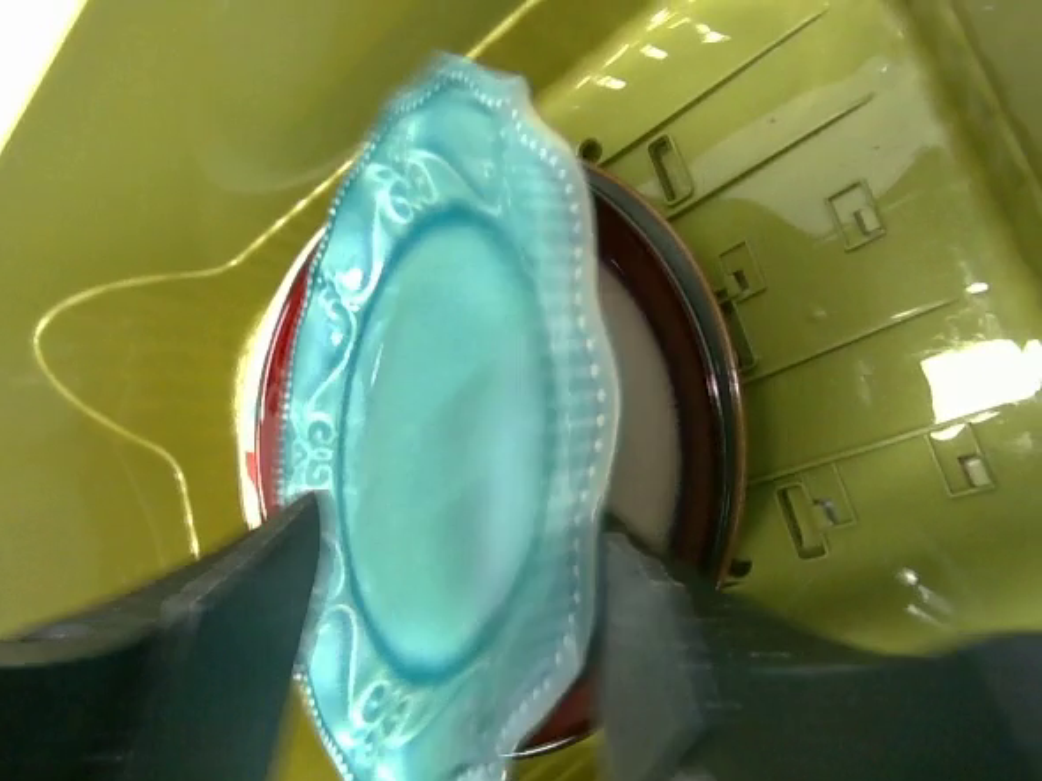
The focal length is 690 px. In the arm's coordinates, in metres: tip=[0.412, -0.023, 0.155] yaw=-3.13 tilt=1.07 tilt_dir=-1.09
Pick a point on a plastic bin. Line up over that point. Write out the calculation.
Plastic bin: at (901, 267)
Where the gripper would land: (671, 487)
Error right in the image ~ 0.070 m
Error up in the image ~ 0.065 m
Image right, in the arm's axes = (cos(yaw), sin(yaw)) = (cos(-3.13), sin(-3.13)) = (-1.000, -0.012)
Image up, in the arm's axes = (-sin(yaw), cos(yaw)) = (0.012, -1.000)
Move = error right * image right + error up * image up = 0.070 * (-1.000, -0.012) + 0.065 * (0.012, -1.000) = (-0.069, -0.066) m
Goal = tip + move = (0.412, -0.023) + (-0.069, -0.066) = (0.343, -0.089) m
Length of the move = sqrt((-0.069)**2 + (-0.066)**2) = 0.095 m
Lined up before moving (within 0.02 m)? 0.095 >= 0.02, so no
